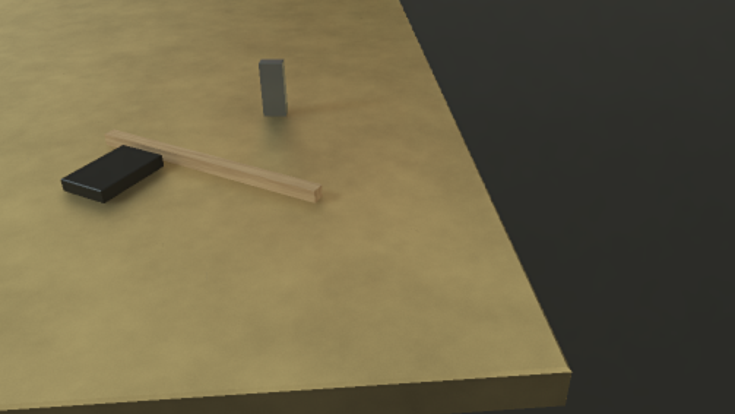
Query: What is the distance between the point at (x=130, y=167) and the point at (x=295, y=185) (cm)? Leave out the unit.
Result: 14
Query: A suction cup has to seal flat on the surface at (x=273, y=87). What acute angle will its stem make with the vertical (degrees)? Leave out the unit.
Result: 90
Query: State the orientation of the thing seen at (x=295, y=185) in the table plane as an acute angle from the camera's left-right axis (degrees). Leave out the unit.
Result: 28
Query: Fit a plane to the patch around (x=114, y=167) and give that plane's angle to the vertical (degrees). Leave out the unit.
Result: 90
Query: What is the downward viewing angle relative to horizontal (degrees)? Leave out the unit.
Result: 32
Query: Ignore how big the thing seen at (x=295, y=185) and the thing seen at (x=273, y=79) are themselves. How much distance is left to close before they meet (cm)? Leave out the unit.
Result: 10
